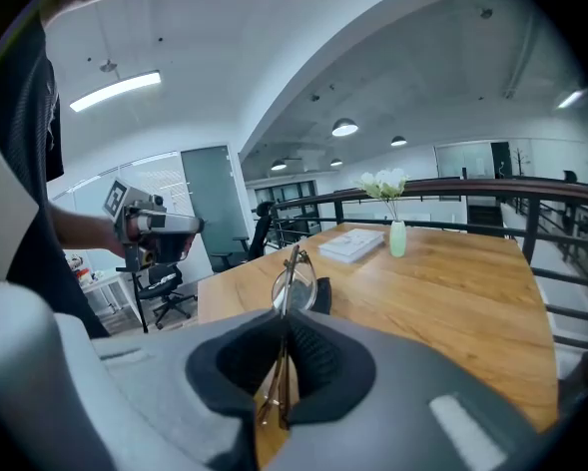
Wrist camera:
[request] distance the point at (269, 209) and the spot seen at (321, 293)
[m] Reply in plain English.
[reply] Straight-line distance, the point at (269, 209) to the spot seen at (321, 293): 1.40 m.
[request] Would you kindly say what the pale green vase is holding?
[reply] The vase is holding white flowers.
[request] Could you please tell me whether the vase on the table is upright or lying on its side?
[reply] Upright
[request] What distance separates the spot seen at (321, 293) from the camera? [m] Reply in plain English.
[reply] From the viewpoint of this photo, the spot seen at (321, 293) is 0.35 m away.
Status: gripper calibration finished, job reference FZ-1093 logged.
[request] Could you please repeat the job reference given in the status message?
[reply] The job reference is FZ-1093.
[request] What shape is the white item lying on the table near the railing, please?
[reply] Rectangular and flat, like a book or box
